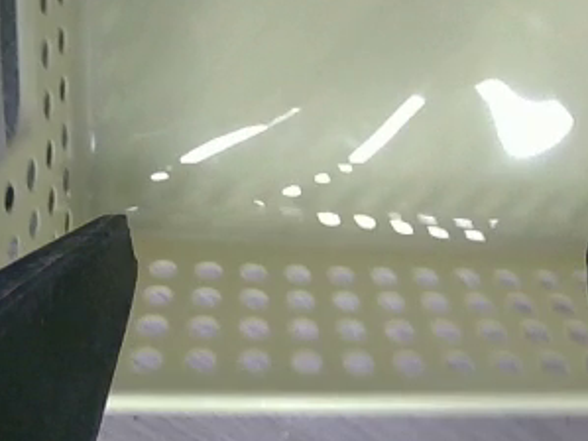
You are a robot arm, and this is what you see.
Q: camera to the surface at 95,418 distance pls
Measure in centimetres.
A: The camera is 13.6 centimetres from the surface at 95,418.
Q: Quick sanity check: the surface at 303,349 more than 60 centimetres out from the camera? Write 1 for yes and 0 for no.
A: 0
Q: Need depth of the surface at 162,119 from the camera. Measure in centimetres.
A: Roughly 26.1 centimetres from the viewpoint.
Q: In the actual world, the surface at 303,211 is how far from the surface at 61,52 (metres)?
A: Somewhere around 0.098 metres.
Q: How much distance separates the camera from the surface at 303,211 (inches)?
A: Depth: 11.0 inches.
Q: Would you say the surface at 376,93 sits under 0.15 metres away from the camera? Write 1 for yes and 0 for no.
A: 0
